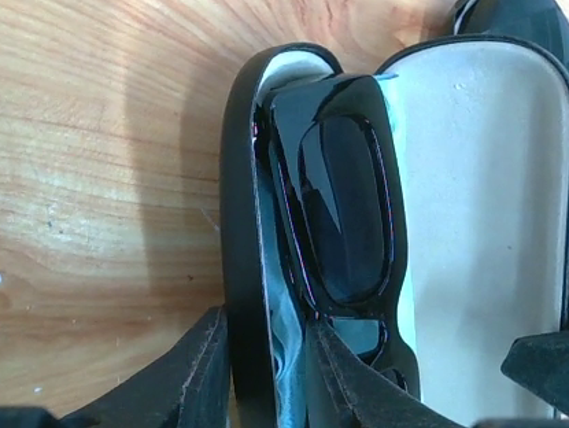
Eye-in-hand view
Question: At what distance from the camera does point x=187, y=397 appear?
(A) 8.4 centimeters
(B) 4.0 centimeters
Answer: A

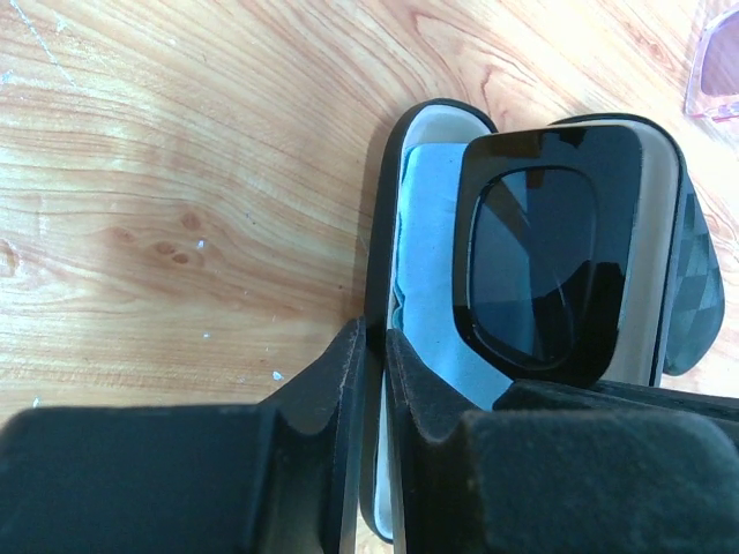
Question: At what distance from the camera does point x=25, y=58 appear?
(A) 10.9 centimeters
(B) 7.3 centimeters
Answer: A

